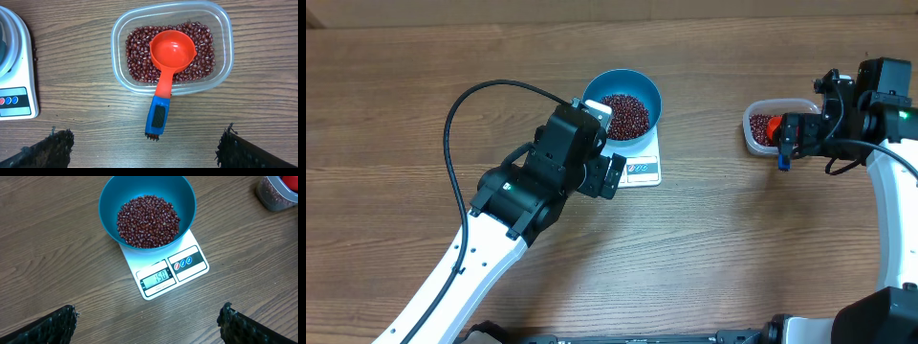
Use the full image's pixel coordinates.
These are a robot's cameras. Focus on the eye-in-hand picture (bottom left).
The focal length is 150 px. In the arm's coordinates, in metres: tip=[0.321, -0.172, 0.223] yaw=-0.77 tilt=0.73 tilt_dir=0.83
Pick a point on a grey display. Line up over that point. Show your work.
Grey display: at (157, 277)
Spot straight below the gripper: (151, 306)
Offset right in the image ≈ 0.013 m
Offset up in the image ≈ 0.057 m
Image right, in the arm's axes = (cos(yaw), sin(yaw)) = (cos(-0.77), sin(-0.77)) = (0.718, -0.696)
Image up, in the arm's axes = (-sin(yaw), cos(yaw)) = (0.696, 0.718)
Move = offset right × image right + offset up × image up = 0.013 × (0.718, -0.696) + 0.057 × (0.696, 0.718) = (0.049, 0.032) m
New position = tip + move = (0.321, -0.172) + (0.049, 0.032) = (0.370, -0.140) m
Distance to move = √(0.049² + 0.032²) = 0.059 m
Already lined up (within 0.02 m)? 0.059 ≥ 0.02, so no
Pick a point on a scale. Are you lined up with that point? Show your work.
Scale: at (139, 263)
Spot straight below the gripper: (151, 306)
Offset right in the image ≈ -0.026 m
Offset up in the image ≈ 0.086 m
Image right, in the arm's axes = (cos(yaw), sin(yaw)) = (cos(-0.77), sin(-0.77)) = (0.718, -0.696)
Image up, in the arm's axes = (-sin(yaw), cos(yaw)) = (0.696, 0.718)
Move = offset right × image right + offset up × image up = -0.026 × (0.718, -0.696) + 0.086 × (0.696, 0.718) = (0.041, 0.080) m
New position = tip + move = (0.321, -0.172) + (0.041, 0.080) = (0.362, -0.092) m
Distance to move = √(0.041² + 0.080²) = 0.090 m
Lined up (within 0.02 m)? 0.090 ≥ 0.02, so no
